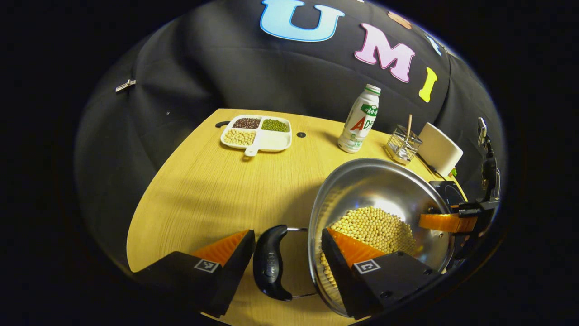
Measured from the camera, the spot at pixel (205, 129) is 328 mm away.
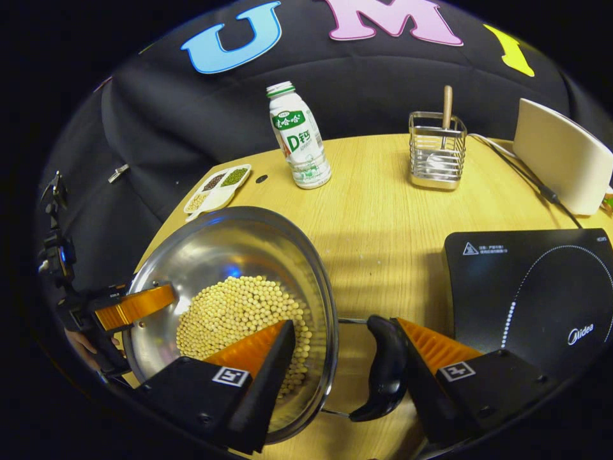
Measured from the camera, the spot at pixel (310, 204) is 301 mm away.
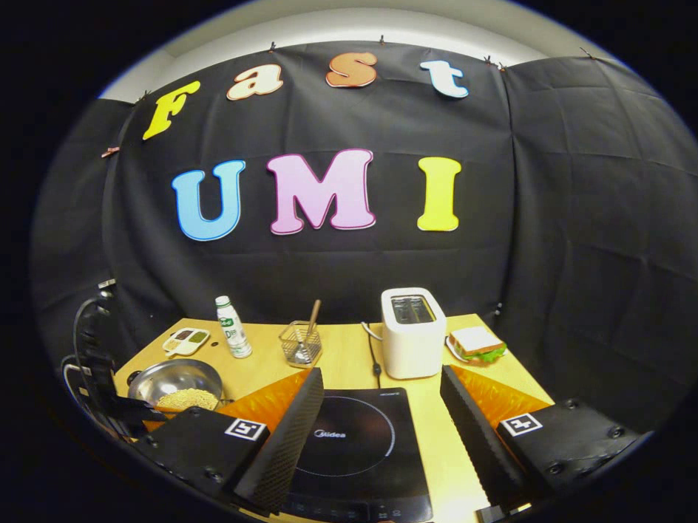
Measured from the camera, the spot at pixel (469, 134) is 738 mm away.
